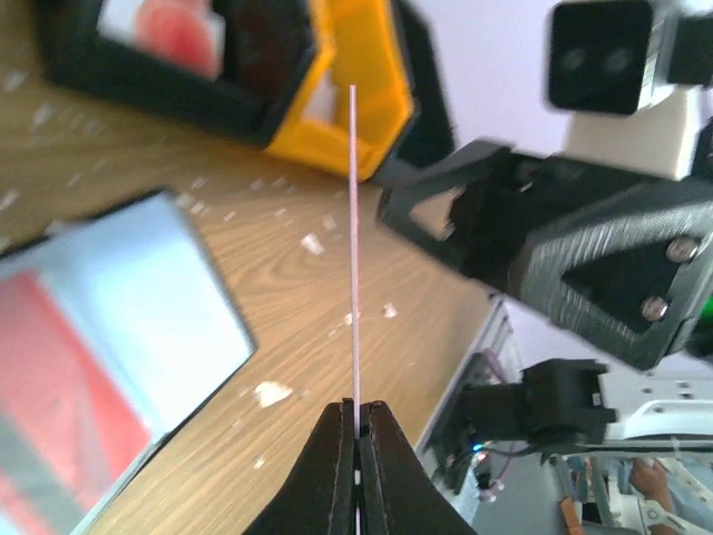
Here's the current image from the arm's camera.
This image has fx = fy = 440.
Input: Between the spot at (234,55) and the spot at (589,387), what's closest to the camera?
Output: spot at (234,55)
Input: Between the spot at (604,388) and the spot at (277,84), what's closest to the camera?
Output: spot at (277,84)
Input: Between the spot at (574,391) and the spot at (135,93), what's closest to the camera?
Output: spot at (135,93)
